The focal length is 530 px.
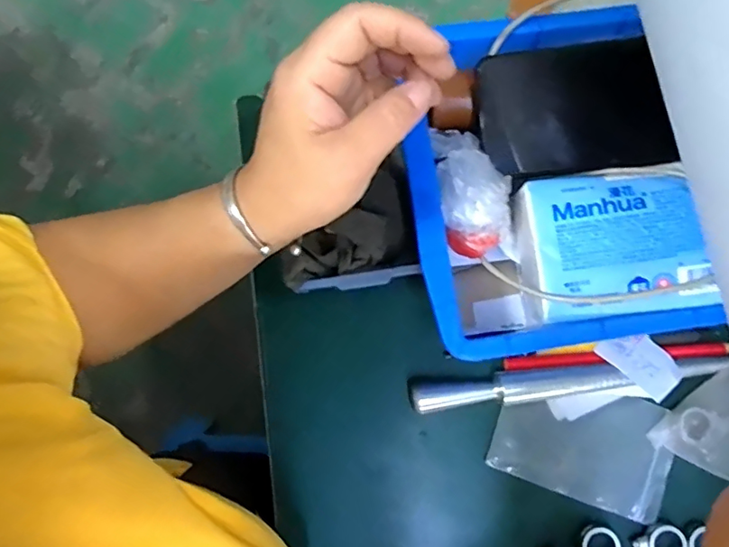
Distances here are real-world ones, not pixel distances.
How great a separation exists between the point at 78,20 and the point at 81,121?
0.319 meters

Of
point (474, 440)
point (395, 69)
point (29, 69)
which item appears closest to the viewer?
point (395, 69)

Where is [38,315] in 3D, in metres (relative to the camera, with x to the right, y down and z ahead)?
(-0.143, 0.018, 0.240)

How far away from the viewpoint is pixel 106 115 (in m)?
1.260

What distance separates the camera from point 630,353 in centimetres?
35.9

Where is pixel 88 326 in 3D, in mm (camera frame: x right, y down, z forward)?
(-160, 31, 317)

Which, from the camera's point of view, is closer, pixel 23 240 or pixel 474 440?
pixel 23 240

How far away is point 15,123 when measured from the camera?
4.318 feet

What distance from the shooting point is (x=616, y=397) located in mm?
368

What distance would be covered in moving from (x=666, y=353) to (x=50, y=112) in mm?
1419

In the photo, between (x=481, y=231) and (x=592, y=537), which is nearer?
(x=481, y=231)

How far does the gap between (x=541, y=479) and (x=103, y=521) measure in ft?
0.910

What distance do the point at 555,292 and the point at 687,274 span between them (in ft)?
0.236

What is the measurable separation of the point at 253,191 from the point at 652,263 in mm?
221

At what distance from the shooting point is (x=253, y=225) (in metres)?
0.260

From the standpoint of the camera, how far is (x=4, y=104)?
1380 millimetres

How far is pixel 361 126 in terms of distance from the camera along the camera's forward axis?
0.233 m

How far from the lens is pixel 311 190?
0.239 m

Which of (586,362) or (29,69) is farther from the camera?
(29,69)

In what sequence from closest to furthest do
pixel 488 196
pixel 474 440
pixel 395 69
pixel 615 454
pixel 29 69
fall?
pixel 395 69, pixel 488 196, pixel 615 454, pixel 474 440, pixel 29 69

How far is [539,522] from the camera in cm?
36.6

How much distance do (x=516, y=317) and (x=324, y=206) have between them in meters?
0.167

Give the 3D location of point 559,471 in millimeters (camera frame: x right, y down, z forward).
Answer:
(136, 137, 359)
